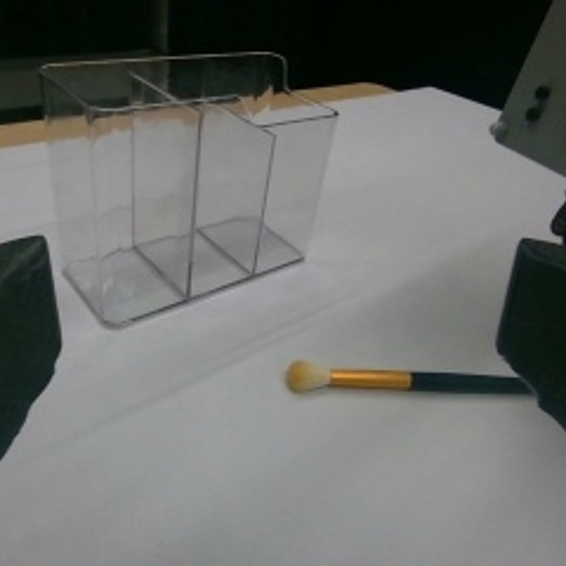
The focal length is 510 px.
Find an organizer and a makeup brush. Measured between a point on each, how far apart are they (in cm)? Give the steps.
Organizer: pixel (187, 145), depth: about 20.4 cm
Makeup brush: pixel (310, 376), depth: about 21.6 cm
Difference across the image: about 10.7 cm
Depth difference = 21.6 - 20.4 = 1.2 cm
Distance = sqrt(difference across the image^2 + depth difference^2) = sqrt(10.7^2 + 1.2^2) = 10.8 cm
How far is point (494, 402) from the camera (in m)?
0.225
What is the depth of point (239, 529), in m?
0.166
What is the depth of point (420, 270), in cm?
30.8
